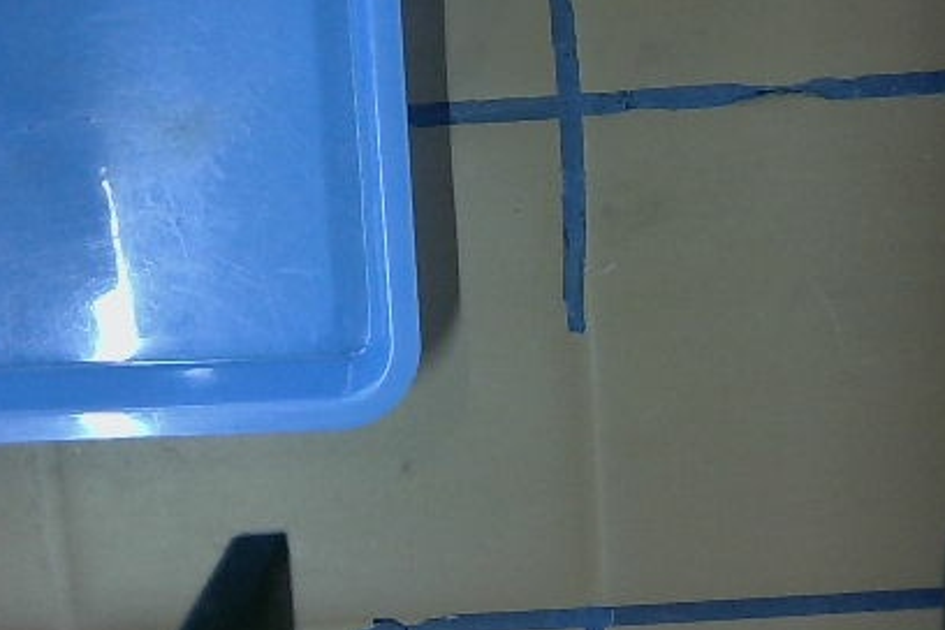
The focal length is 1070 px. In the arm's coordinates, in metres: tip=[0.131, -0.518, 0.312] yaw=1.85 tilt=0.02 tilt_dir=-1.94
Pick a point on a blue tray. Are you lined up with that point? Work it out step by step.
Blue tray: at (98, 163)
Spot straight below the gripper: (572, 236)
Gap right in the image ~ -0.208 m
Gap up in the image ~ 0.035 m
Image right, in the arm's axes = (cos(yaw), sin(yaw)) = (cos(1.85), sin(1.85)) = (-0.276, 0.961)
Image up, in the arm's axes = (-sin(yaw), cos(yaw)) = (-0.961, -0.276)
Move = gap right * image right + gap up * image up = -0.208 * (-0.276, 0.961) + 0.035 * (-0.961, -0.276) = (0.024, -0.210) m
Goal = tip + move = (0.131, -0.518) + (0.024, -0.210) = (0.155, -0.728) m
Length of the move = sqrt(0.024**2 + (-0.210)**2) = 0.211 m
Lined up (within 0.02 m)? 0.211 >= 0.02, so no
